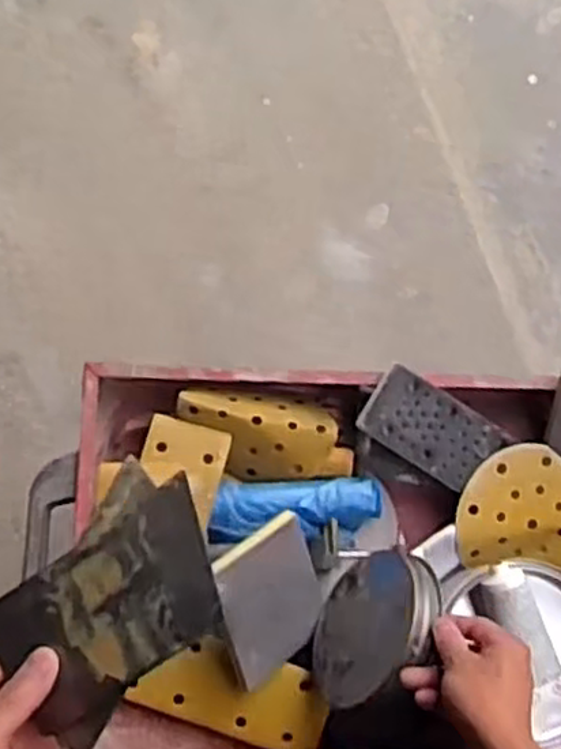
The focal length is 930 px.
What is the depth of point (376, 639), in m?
0.749
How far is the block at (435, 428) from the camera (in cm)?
83.2
